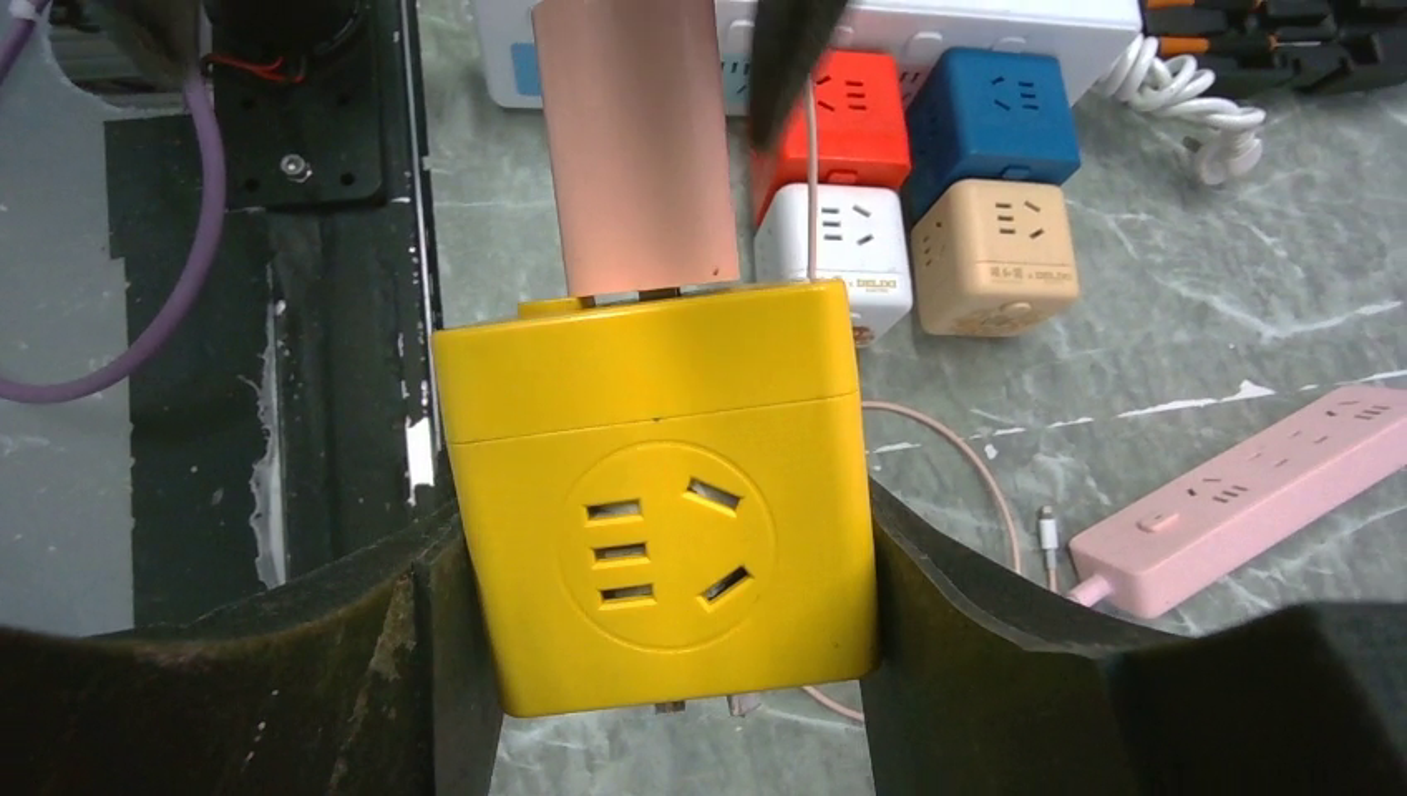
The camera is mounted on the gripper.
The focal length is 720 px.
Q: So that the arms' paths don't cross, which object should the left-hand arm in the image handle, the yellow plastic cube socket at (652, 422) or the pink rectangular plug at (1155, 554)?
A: The yellow plastic cube socket.
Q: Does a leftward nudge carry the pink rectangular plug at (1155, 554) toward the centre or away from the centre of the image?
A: Toward the centre.
